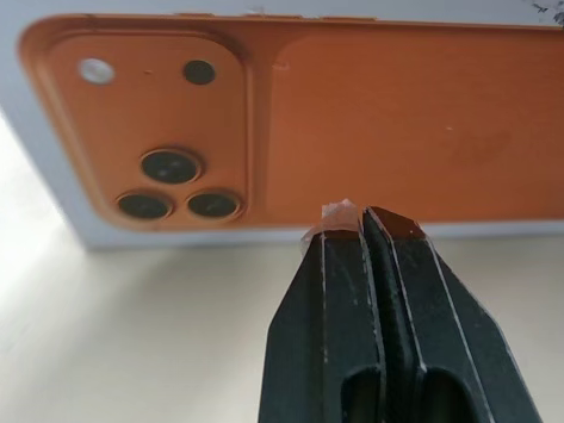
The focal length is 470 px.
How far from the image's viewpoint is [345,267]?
0.232 ft

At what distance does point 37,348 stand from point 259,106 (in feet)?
0.359

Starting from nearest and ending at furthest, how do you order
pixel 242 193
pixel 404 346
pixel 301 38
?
pixel 404 346, pixel 301 38, pixel 242 193

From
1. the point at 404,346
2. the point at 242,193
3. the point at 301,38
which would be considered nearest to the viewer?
the point at 404,346

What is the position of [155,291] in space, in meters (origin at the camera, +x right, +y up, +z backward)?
(-0.043, -0.027, -0.165)

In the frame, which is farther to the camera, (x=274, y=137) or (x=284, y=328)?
(x=274, y=137)

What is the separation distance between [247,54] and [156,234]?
0.278 ft

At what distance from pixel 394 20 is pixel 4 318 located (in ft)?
0.499

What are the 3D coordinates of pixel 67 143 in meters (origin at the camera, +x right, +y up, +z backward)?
(-0.055, 0.018, -0.123)

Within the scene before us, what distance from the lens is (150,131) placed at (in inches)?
4.73

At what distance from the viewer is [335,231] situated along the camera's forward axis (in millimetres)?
79

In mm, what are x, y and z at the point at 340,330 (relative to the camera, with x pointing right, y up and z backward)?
(8, -15, -62)

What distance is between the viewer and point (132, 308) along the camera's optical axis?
0.163m

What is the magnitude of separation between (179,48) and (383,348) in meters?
0.074

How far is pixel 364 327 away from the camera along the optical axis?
0.062 metres

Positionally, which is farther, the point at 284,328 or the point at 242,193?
the point at 242,193

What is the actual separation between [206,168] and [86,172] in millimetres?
33

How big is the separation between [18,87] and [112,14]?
32 millimetres

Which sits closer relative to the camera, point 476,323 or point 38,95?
point 476,323

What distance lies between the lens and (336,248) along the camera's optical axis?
75 millimetres

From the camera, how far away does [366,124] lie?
0.392 ft

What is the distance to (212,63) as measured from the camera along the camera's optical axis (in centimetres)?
10.3

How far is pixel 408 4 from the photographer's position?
9.2 cm
